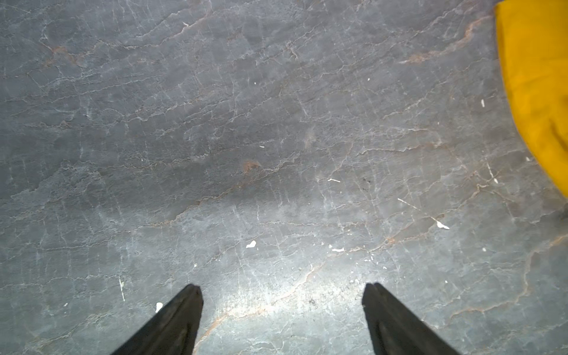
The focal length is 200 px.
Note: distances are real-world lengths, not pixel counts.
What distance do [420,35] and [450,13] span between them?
4.8 centimetres

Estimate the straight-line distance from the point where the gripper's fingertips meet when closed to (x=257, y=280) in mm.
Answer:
137

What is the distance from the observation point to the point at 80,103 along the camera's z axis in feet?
0.74

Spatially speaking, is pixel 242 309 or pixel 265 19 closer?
pixel 242 309

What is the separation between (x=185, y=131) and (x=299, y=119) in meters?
0.13

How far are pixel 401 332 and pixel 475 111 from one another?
287mm

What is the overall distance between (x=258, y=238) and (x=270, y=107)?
14.1 cm

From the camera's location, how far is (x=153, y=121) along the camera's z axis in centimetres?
22.7

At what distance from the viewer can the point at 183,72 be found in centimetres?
23.2

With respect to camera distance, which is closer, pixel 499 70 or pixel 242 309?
pixel 242 309

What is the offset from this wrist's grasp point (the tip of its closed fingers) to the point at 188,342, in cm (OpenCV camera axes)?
(-3.9, 1.3, -1.3)

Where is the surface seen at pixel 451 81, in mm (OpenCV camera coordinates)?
(205, -110, 240)

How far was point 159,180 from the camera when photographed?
0.732 ft

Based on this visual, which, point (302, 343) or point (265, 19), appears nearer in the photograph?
point (302, 343)

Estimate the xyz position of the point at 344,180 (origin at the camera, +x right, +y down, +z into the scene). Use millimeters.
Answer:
(71, 2, 229)

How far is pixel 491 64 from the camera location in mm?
243

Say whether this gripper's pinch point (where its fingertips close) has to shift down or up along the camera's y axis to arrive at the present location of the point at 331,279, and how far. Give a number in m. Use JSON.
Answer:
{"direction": "down", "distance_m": 0.055}

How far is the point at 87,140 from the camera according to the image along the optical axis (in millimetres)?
224

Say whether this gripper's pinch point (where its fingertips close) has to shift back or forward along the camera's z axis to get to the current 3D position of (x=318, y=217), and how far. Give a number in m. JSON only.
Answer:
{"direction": "forward", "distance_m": 0.130}

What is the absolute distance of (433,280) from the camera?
225 mm

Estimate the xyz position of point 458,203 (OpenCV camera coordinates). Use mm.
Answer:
(206, 27, 231)

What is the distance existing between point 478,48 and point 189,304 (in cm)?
38.0

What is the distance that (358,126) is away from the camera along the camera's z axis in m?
0.23

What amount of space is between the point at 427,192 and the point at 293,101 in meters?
0.18

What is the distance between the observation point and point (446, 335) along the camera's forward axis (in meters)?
0.22
